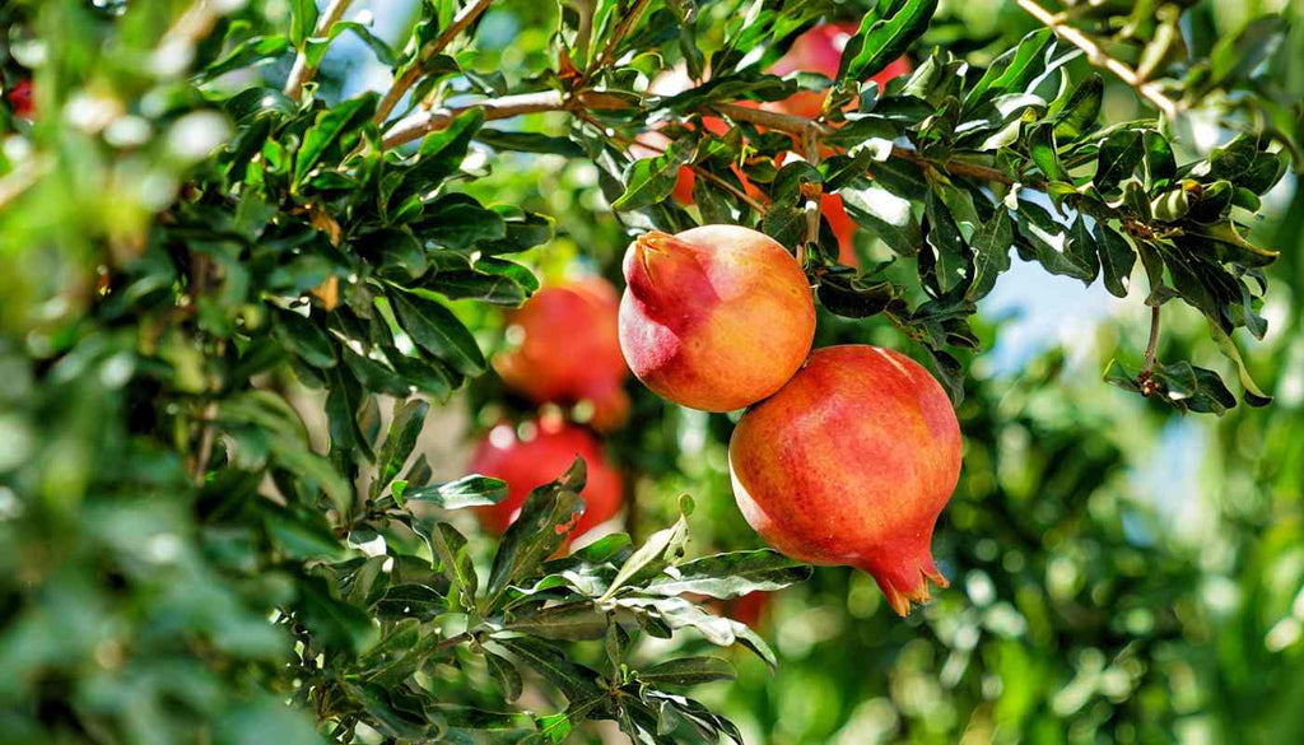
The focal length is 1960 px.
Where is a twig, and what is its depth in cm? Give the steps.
Location: (498, 111)
Edges: (386, 135), (620, 98)
Size in the image = √((620 - 386)² + (135 - 98)²) = 237 px
Physical size ≈ 9.1 cm
Distance from the camera = focal length × physical size / size in the image = 1960 × 9.1 / 237 = 75.3 cm
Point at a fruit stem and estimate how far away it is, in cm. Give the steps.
Location: (814, 195)
Edges: (804, 270), (813, 121)
Size in the image = √((813 - 804)² + (270 - 121)²) = 149 px
Physical size ≈ 5.6 cm
Distance from the camera = focal length × physical size / size in the image = 1960 × 5.6 / 149 = 73.7 cm
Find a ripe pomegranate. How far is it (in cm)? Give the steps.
Location: (852, 468)
Edges: (810, 358), (907, 610)
Size in the image = √((907 - 810)² + (610 - 358)²) = 270 px
Physical size ≈ 9.7 cm
Distance from the camera = focal length × physical size / size in the image = 1960 × 9.7 / 270 = 70.4 cm
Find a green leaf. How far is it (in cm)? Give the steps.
Location: (730, 574)
Edges: (643, 587), (810, 568)
Size in the image = √((810 - 643)² + (587 - 568)²) = 168 px
Physical size ≈ 5.9 cm
Distance from the camera = focal length × physical size / size in the image = 1960 × 5.9 / 168 = 68.8 cm
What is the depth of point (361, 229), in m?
0.643
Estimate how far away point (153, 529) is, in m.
0.483
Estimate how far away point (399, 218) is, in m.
0.644
